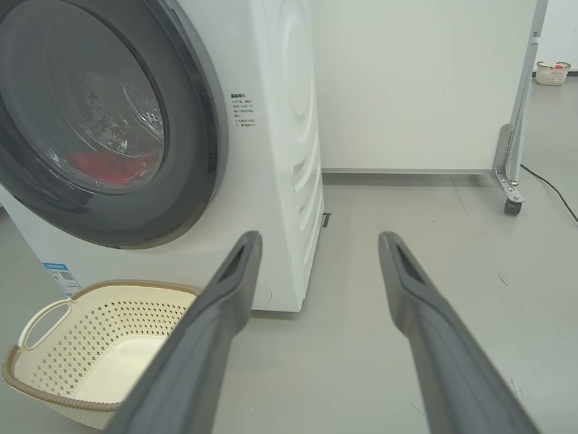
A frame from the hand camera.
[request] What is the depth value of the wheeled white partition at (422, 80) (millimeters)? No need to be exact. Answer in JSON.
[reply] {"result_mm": 828}
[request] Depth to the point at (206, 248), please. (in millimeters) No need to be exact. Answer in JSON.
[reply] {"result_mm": 557}
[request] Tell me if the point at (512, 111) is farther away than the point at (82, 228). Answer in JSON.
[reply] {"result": true}
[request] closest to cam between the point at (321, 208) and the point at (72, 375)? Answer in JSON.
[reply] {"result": "point at (72, 375)"}
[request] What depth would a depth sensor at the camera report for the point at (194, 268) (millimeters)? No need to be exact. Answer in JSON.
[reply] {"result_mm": 590}
